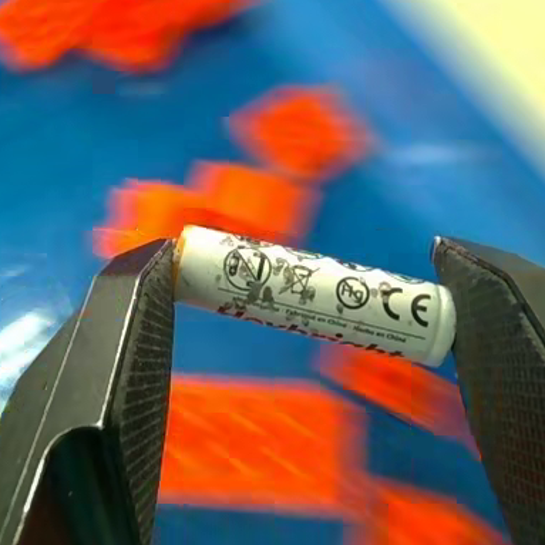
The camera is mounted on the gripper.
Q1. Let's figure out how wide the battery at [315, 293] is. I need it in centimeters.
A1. 1.4 centimeters

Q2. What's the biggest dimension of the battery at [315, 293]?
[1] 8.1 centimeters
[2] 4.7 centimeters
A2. [2]

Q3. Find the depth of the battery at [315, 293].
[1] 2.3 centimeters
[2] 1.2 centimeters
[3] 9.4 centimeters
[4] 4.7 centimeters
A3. [3]

